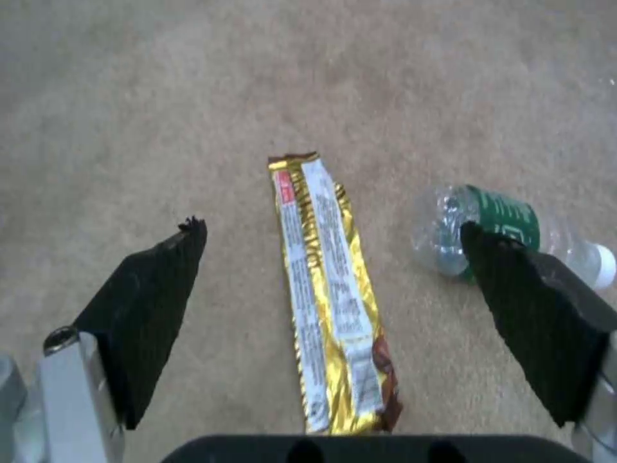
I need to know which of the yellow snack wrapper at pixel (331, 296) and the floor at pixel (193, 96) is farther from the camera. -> The floor
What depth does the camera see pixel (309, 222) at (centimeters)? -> 26.8 centimeters
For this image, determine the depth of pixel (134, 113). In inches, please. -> 12.1 inches
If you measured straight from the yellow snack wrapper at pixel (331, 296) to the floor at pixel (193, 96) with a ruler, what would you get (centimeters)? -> 22.2 centimeters
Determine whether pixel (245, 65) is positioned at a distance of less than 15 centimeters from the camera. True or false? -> False
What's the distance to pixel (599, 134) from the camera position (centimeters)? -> 43.7 centimeters
